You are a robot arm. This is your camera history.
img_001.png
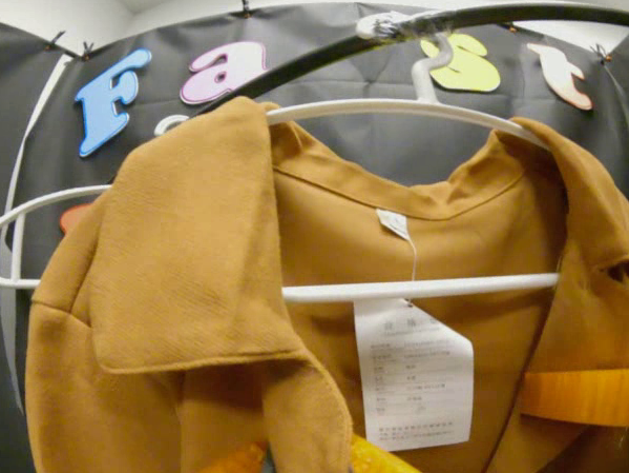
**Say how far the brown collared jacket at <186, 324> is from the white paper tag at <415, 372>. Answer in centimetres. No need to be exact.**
~9 cm

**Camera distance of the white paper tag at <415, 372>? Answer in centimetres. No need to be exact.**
~12 cm

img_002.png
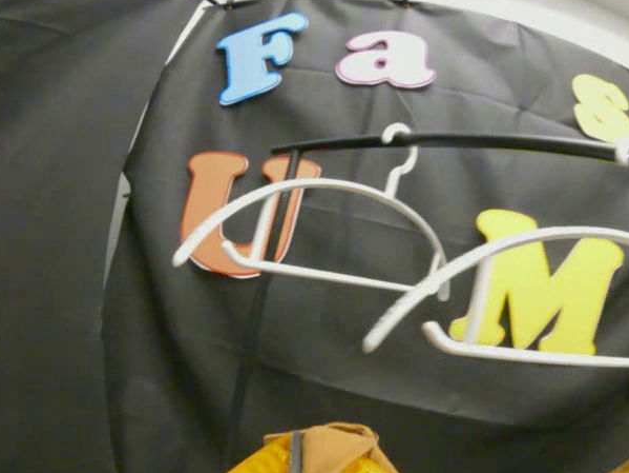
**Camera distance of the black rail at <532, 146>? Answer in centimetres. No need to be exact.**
~23 cm

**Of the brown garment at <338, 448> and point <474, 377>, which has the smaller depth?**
The brown garment at <338, 448>

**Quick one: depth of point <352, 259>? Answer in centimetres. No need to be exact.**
~65 cm

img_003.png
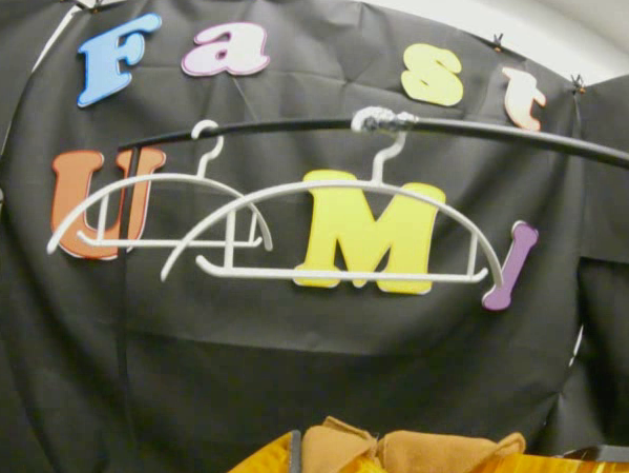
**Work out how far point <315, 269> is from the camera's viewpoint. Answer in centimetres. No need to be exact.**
~73 cm

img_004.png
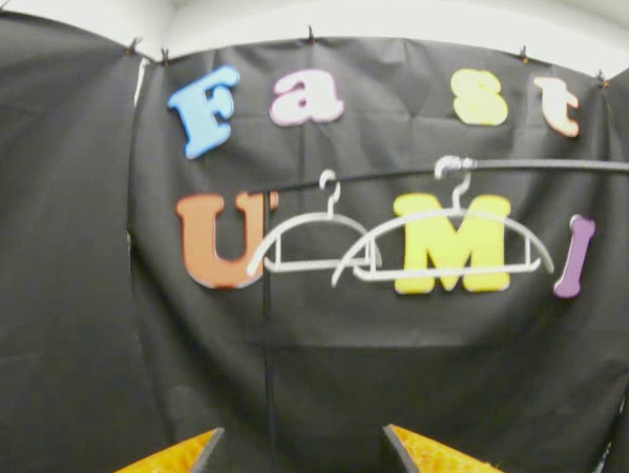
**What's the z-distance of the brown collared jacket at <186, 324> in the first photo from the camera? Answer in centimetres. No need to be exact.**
~8 cm

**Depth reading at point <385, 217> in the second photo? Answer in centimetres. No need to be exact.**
~64 cm

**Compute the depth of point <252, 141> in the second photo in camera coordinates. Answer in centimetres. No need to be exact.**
~72 cm

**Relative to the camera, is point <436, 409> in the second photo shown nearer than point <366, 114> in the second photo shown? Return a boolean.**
True

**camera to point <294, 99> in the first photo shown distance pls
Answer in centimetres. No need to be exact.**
~65 cm

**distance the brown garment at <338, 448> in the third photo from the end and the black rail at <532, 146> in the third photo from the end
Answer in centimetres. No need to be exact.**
~28 cm

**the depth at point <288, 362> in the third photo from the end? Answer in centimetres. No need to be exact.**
~62 cm

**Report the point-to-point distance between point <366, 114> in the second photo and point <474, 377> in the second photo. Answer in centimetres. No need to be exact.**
~64 cm

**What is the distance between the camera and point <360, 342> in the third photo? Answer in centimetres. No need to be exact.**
~72 cm

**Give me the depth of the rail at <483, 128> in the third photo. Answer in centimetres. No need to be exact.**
~27 cm

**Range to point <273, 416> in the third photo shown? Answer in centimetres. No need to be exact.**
~71 cm

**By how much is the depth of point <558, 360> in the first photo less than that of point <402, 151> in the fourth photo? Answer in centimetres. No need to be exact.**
79 cm

